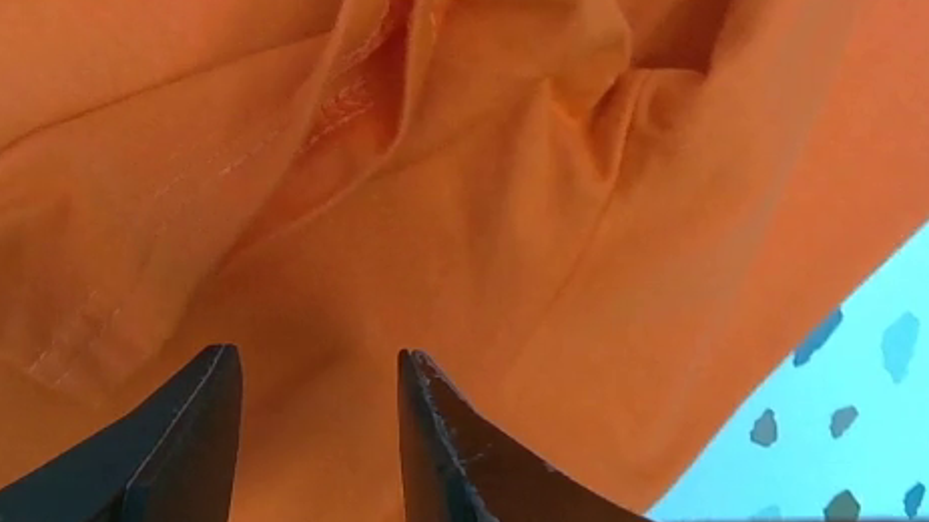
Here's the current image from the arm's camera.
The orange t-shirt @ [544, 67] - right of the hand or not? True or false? true
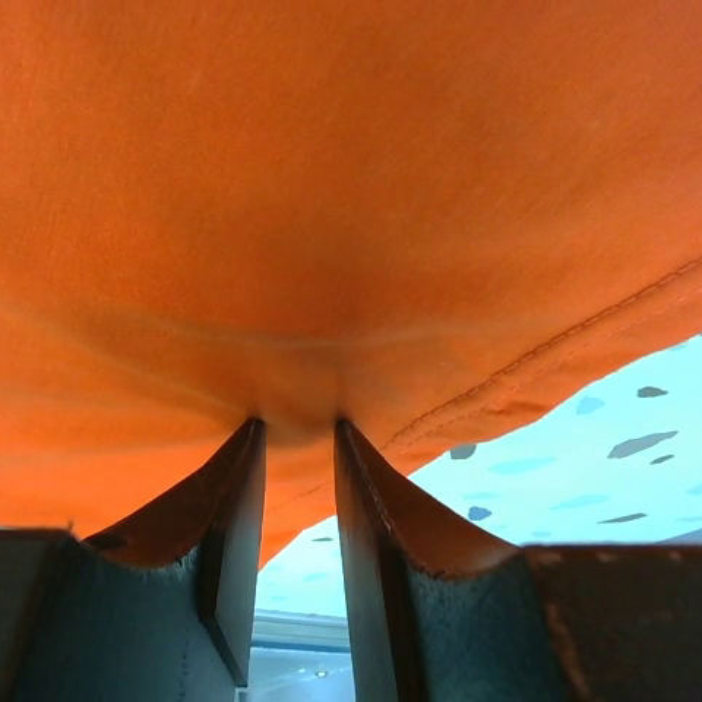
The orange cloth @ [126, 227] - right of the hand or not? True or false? false
